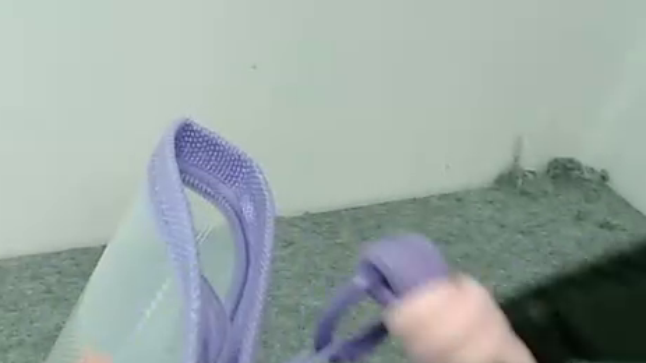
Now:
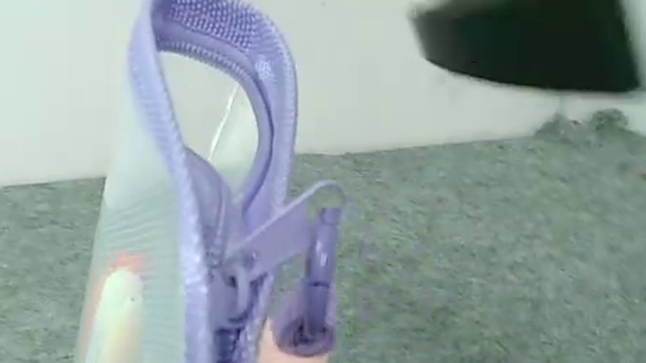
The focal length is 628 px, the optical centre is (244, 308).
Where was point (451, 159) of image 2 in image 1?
[409, 216]
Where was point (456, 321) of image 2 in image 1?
out of view
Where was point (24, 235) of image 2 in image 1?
out of view
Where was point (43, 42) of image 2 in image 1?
out of view
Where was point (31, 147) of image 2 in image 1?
out of view
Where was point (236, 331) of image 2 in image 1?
moved
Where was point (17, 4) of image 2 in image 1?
out of view
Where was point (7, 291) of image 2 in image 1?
out of view
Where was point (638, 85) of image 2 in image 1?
moved
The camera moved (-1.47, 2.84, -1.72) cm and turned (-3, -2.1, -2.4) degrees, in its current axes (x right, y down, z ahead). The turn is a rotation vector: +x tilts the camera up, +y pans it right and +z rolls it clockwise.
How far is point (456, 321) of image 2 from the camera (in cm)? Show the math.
In image 1: out of view, so can't triangulate
Estimated depth ≈ 41.0 cm
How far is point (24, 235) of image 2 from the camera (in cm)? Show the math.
In image 1: out of view, so can't triangulate
Estimated depth ≈ 41.1 cm
